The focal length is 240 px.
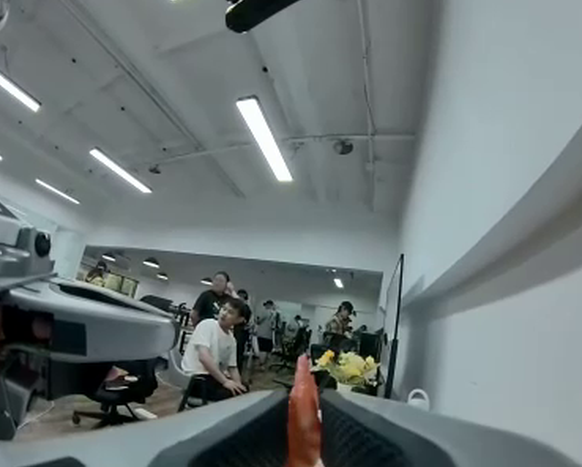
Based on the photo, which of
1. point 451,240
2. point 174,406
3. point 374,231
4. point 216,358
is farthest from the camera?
point 374,231

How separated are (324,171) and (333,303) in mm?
3022

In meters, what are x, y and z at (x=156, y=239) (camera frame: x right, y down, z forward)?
(-2.973, 0.048, 4.985)

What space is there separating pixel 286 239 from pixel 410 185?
2.160m

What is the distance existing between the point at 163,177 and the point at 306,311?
165.33 inches

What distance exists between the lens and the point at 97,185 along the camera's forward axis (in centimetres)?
552.0

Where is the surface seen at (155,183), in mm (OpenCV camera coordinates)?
(-2951, -1159, 4941)

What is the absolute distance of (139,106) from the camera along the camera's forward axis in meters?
3.040

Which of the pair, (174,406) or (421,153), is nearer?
(421,153)

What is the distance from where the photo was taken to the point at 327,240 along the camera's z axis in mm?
3716

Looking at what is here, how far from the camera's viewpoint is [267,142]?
8.051ft

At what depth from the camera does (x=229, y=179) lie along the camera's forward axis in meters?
4.159

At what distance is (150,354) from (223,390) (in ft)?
5.997

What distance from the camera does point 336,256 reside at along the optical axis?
356.7cm

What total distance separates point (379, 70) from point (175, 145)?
3.321m

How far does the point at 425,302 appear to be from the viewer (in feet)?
5.591

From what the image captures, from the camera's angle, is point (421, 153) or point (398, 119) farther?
point (398, 119)

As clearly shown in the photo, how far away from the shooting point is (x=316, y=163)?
10.118ft

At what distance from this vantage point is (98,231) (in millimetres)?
5951

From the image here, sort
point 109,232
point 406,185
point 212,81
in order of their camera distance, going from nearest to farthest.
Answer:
1. point 212,81
2. point 406,185
3. point 109,232

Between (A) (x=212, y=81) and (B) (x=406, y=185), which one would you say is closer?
(A) (x=212, y=81)

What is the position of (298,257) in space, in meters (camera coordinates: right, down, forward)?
(0.123, 0.381, 3.746)

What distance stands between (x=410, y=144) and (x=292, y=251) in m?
2.308
